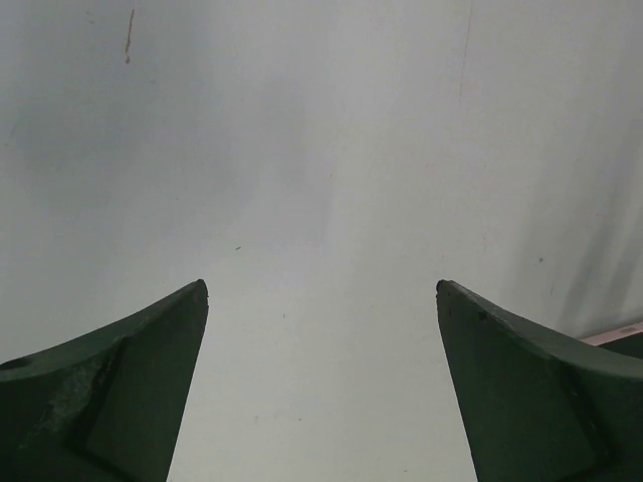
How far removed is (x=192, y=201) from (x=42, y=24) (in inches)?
4.05

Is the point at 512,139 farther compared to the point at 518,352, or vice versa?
the point at 512,139

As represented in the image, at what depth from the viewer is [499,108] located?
28.0 centimetres

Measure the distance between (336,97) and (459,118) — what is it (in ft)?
0.305

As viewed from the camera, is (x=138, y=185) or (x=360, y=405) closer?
(x=138, y=185)

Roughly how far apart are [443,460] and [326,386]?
0.509ft

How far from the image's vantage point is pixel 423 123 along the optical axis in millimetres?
261

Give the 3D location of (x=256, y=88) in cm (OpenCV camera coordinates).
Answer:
(-3.8, -8.7, 21.8)

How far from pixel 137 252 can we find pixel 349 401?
18.5 centimetres

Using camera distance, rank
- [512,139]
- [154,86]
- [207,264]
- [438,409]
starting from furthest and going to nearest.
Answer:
[438,409] → [512,139] → [207,264] → [154,86]

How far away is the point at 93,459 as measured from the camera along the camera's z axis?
0.257 feet

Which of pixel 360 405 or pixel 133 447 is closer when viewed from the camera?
pixel 133 447

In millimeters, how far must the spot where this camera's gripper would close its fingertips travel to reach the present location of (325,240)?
108

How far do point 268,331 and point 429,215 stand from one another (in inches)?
5.43

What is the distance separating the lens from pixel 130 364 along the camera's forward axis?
0.302 ft

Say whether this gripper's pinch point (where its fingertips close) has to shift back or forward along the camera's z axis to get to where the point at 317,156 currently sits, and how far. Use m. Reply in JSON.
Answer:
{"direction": "forward", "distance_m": 0.091}

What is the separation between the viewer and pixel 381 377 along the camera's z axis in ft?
0.985

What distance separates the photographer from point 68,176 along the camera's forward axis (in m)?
0.196

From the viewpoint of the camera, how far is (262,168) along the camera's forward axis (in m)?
0.230

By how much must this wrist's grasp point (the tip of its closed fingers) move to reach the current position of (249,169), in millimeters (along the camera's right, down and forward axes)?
(-42, -61, 78)

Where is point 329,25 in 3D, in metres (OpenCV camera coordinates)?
(0.002, -0.125, 0.224)

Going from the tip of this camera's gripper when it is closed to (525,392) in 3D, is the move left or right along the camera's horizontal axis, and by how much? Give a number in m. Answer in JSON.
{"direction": "right", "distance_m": 0.045}

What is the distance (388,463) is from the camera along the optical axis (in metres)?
0.326

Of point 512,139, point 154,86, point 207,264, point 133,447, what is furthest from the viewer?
point 512,139

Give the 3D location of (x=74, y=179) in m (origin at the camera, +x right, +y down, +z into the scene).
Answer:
(-0.127, -0.033, 0.198)

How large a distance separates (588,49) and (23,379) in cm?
38.1

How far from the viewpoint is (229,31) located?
0.206m
